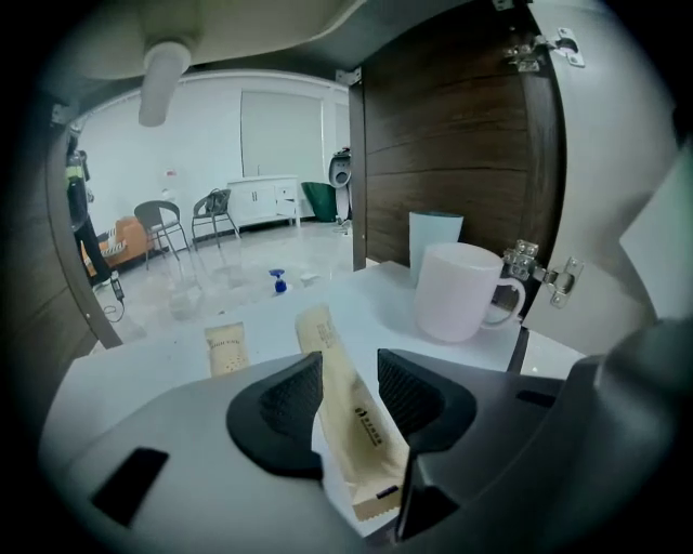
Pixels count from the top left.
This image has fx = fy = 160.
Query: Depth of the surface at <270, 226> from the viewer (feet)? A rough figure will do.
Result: 8 feet
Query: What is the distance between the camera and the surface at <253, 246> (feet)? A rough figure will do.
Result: 5 feet
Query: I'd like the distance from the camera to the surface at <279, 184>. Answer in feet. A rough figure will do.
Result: 7 feet
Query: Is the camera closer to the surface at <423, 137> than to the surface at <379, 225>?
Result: Yes
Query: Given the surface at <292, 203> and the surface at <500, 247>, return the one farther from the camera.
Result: The surface at <292, 203>
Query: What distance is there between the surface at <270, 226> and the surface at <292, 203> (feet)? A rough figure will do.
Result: 2 feet
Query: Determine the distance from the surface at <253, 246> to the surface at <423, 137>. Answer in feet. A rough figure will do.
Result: 6 feet
